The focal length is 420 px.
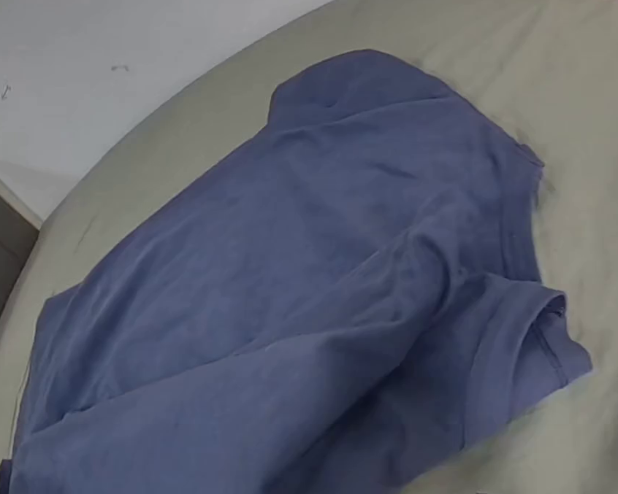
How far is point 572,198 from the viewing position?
0.207m

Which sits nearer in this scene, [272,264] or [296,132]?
[272,264]

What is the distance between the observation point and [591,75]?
0.907 ft

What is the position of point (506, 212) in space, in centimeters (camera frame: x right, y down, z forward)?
(11.3, -2.3, 22.5)

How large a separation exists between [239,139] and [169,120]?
0.437m

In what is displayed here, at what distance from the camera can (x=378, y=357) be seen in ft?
0.676

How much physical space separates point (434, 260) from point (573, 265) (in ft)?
0.251

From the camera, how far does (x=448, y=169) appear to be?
271 millimetres

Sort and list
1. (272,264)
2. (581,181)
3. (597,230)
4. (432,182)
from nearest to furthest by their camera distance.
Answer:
(597,230) → (581,181) → (432,182) → (272,264)

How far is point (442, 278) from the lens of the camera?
21.3 cm

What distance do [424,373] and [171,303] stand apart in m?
0.221

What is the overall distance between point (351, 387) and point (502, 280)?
9.6 centimetres

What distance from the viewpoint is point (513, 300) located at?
18.2 centimetres

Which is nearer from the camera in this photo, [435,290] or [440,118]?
[435,290]

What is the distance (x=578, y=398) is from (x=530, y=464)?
36mm

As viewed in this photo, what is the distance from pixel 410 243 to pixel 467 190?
0.180 feet

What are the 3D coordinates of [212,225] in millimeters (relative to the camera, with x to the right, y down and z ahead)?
(-87, -20, 373)

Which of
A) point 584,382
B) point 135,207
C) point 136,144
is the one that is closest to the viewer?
point 584,382

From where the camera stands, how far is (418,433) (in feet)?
0.562

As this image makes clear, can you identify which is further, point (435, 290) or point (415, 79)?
point (415, 79)

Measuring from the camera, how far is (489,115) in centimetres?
29.8

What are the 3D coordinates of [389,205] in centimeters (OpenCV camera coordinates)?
(5.2, -2.8, 27.5)

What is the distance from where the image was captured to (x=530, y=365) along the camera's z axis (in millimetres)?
158
